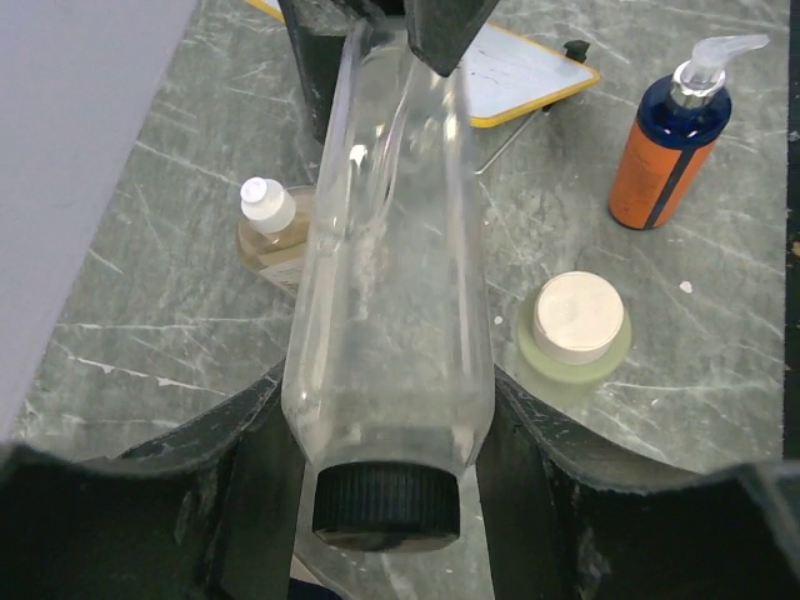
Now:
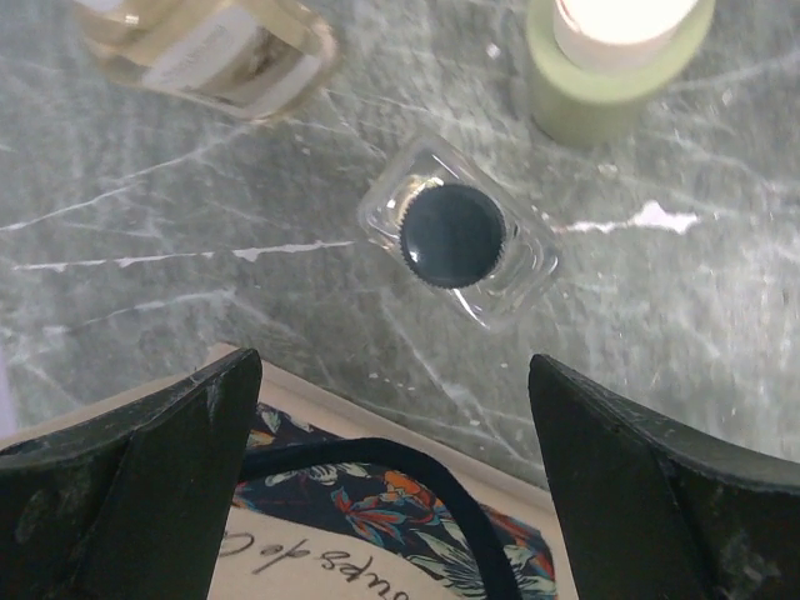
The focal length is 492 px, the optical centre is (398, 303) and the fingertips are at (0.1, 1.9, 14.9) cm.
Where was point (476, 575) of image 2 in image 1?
out of view
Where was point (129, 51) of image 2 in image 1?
[262, 255]
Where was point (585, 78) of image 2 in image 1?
[549, 361]
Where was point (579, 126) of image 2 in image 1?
[544, 390]
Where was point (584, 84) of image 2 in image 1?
[547, 364]
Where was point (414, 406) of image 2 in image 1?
[359, 589]
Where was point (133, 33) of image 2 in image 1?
[272, 246]
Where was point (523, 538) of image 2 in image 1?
out of view
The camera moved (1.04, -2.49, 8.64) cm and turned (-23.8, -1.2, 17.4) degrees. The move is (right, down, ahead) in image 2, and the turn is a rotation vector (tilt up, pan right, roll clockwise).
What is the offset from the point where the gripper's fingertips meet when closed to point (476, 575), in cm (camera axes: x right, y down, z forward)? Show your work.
Match in image 1: out of view, so can't triangulate
Depth by eye: about 23.9 cm
Right of the camera: about 3.8 cm
Down from the camera: about 13.4 cm
Offset = (right, down, depth) - fingertips = (3.8, 13.4, 23.9) - (0.1, 1.9, 14.9) = (3.7, 11.5, 9.0) cm
Would the fingertips close on that exact spot? no
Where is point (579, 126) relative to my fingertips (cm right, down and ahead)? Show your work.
Match in image 1: (544, 390)
Lens distortion: small
With the camera's turn undone = (544, 390) rotated by (23.8, 1.2, -17.4) degrees = (548, 133)
Disparity in x = 548 - 579 = -31 px
Pixels from centre = 548 - 398 = 150 px
Depth = (focal length * move right - pixels from centre * move ahead) / disparity = (492 * 1.04 - 150 * 8.64) / (-31) = (511.68 - 1296) / (-31) = -784.32 / (-31) = 25.3 cm
Right of the camera = (x - centre x) * depth / focal length = (579 - 398) * 25.3 / 492 = 9.3 cm
Down from the camera = (y - centre y) * depth / focal length = (126 - 303) * 25.3 / 492 = -9.1 cm
Offset = (right, down, depth) - fingertips = (9.3, -9.1, 25.3) - (0.1, 1.9, 14.9) = (9.2, -11.0, 10.4) cm
Would the fingertips close on that exact spot? no
